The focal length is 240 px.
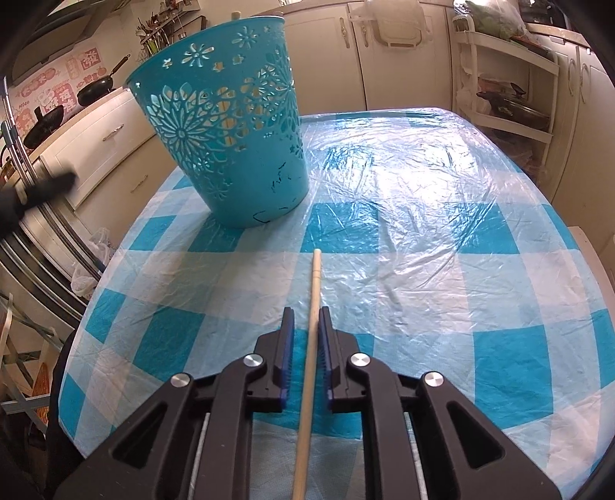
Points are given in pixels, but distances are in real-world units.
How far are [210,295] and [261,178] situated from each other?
92 millimetres

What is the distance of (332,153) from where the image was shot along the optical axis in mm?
249

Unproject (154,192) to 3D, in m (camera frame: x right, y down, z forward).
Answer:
(-0.867, -0.368, 1.102)

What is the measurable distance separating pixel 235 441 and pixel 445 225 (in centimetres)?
17.4

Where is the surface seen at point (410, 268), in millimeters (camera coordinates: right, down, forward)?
(63, 7, 136)

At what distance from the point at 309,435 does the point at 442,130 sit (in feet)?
1.144

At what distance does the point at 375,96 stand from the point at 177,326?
0.999 meters

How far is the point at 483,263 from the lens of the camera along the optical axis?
0.402ft

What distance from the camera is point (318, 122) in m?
0.322

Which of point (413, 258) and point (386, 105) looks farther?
point (386, 105)

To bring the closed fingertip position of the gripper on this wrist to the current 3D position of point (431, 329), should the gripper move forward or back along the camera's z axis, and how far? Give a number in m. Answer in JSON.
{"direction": "back", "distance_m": 0.021}

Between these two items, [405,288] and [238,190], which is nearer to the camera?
[405,288]

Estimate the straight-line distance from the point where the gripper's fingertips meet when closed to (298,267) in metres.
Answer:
0.042

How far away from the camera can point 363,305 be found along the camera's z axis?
129 mm

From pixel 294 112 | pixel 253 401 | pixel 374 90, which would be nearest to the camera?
pixel 253 401

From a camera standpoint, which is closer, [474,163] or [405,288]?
[405,288]

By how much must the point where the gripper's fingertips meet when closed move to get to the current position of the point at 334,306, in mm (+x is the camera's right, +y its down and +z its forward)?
(14, -8, 3)

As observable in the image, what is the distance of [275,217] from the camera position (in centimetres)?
19.3

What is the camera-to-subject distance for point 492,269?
0.385 feet

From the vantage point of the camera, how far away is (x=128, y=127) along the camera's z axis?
79.2cm

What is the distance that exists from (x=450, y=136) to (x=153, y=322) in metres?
0.373

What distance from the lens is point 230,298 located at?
0.499 ft

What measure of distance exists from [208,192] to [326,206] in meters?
0.096

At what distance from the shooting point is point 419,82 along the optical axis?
64.6 centimetres

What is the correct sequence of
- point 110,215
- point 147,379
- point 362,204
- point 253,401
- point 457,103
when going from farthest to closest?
point 110,215, point 457,103, point 362,204, point 147,379, point 253,401

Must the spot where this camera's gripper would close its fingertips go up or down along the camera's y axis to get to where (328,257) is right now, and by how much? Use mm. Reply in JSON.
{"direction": "up", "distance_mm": 37}

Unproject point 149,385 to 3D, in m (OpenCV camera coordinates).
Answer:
(-0.107, 0.087, 0.116)
